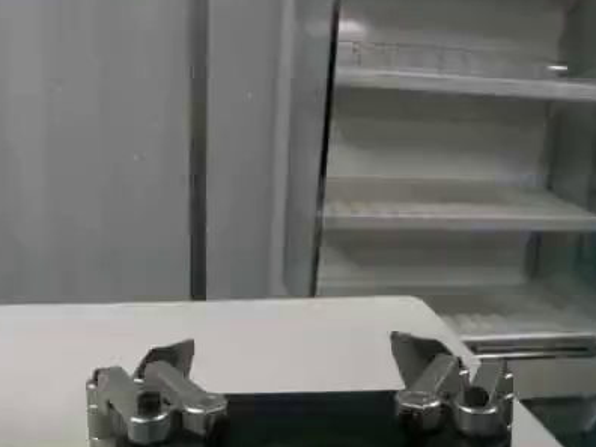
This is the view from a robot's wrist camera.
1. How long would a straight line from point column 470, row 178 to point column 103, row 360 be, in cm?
154.1
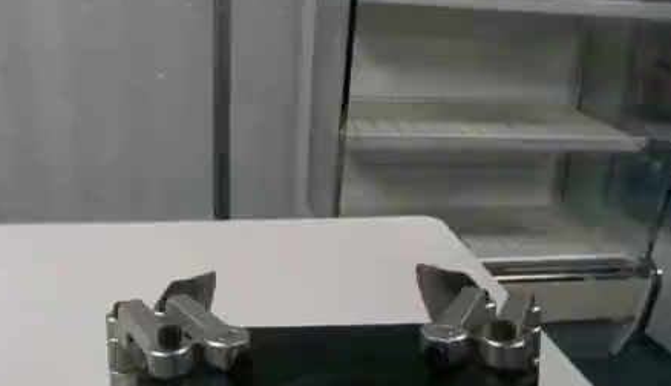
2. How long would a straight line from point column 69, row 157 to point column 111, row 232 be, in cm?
136.6
